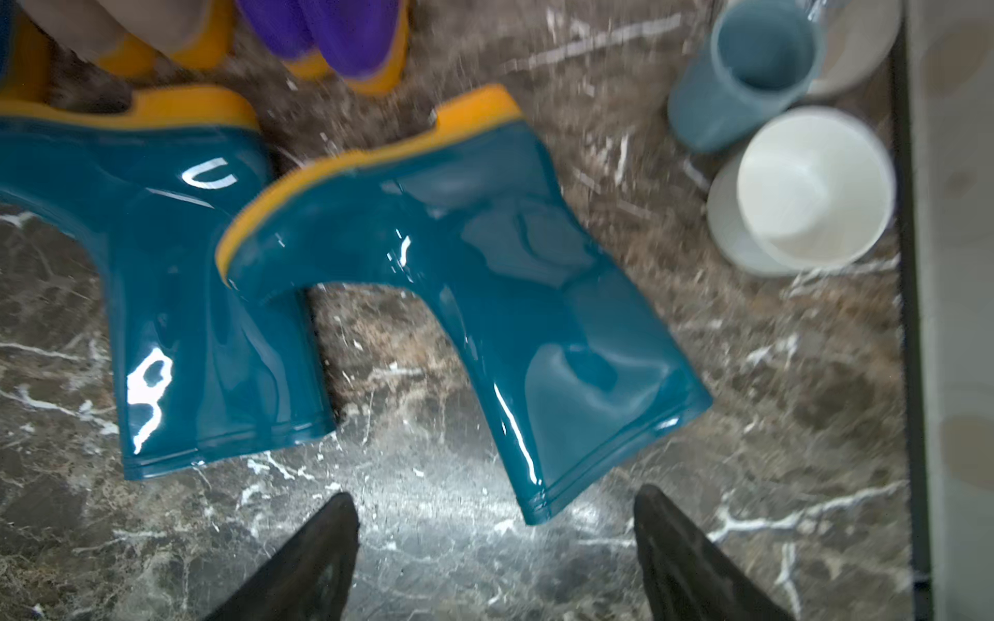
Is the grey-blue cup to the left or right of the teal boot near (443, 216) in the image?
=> Right.
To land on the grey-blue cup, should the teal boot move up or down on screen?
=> Up.
